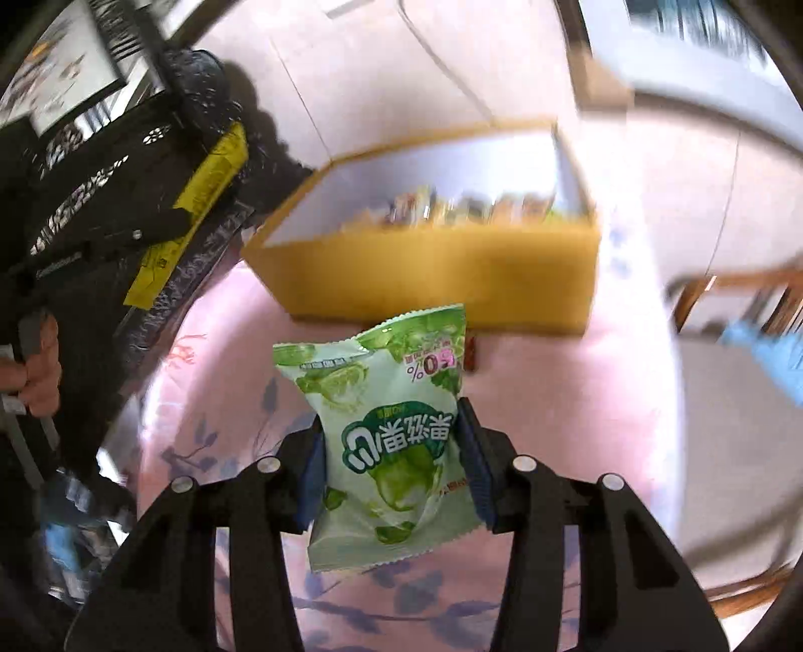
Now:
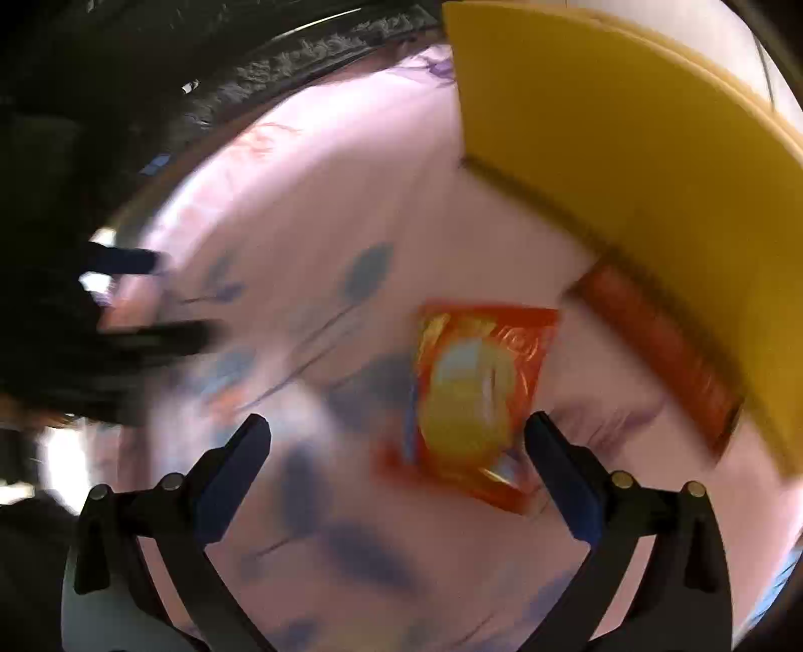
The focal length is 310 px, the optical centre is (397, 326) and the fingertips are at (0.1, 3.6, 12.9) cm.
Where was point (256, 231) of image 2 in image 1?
[210, 401]
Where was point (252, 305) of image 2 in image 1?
[224, 439]
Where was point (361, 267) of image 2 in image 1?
[268, 392]
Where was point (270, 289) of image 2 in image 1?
[231, 427]
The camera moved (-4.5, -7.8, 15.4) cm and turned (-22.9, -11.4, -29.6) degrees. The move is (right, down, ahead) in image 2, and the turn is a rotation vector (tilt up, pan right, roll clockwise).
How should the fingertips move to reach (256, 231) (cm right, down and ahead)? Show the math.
Match in image 1: (210, 401)
Lens distortion: too large to triangulate
Depth by eye ≈ 19.9 cm
Right of the camera ≈ -10.2 cm
Down from the camera ≈ -6.8 cm
Offset = (right, down, depth) - fingertips = (-10.2, -6.8, 19.9) - (0.1, 3.6, 12.9) = (-10.3, -10.4, 7.0) cm
Would the fingertips close on that exact spot? no
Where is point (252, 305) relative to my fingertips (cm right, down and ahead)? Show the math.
Match in image 1: (224, 439)
Lens distortion: too large to triangulate
Depth by eye ≈ 16.9 cm
Right of the camera ≈ -8.6 cm
Down from the camera ≈ -1.3 cm
Offset = (right, down, depth) - fingertips = (-8.6, -1.3, 16.9) - (0.1, 3.6, 12.9) = (-8.7, -4.9, 4.0) cm
Would the fingertips close on that exact spot? no
